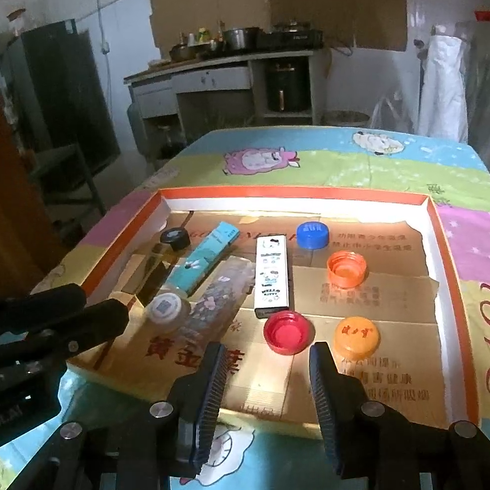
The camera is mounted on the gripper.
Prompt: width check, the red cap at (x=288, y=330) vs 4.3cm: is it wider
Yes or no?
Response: no

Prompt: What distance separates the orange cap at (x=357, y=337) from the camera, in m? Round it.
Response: 0.19m

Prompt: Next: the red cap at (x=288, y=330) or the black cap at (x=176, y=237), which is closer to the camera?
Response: the red cap

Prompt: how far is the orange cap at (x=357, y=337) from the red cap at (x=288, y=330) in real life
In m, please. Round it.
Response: 0.05m

